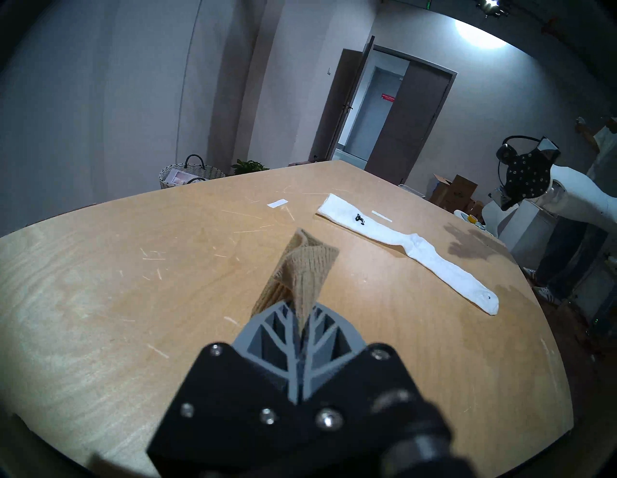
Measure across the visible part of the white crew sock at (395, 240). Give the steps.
True size ≈ 29.6 cm
Edges: (326, 199), (498, 301)
Size in the image = √((498 - 326)² + (301 - 199)²) = 200 px
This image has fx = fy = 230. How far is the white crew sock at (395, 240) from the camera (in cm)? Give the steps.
Depth = focal length · true size / size in the image = 230 · 29.6 / 200 = 34.0 cm
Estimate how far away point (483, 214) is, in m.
2.35
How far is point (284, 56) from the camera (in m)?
1.96
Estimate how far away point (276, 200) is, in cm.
36.6
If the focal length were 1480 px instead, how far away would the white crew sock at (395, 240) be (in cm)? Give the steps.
Depth = focal length · true size / size in the image = 1480 · 29.6 / 200 = 219.0 cm
